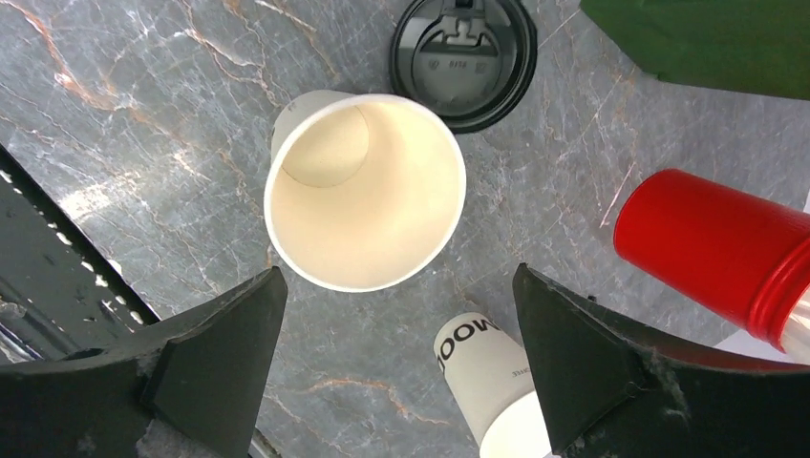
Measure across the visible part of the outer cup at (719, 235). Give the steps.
Physical size: about 10.0 cm
Edges: (693, 299), (739, 191)
Apparent size = sqrt((739 - 693)^2 + (299 - 191)^2) = 117 px
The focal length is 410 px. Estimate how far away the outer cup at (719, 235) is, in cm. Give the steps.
Distance = focal length * physical size / apparent size = 410 * 10.0 / 117 = 35.0 cm
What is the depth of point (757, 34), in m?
0.220
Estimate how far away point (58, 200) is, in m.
0.227
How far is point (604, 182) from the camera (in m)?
0.381
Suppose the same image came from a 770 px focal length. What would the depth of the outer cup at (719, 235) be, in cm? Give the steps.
Distance = focal length * physical size / apparent size = 770 * 10.0 / 117 = 65.8 cm
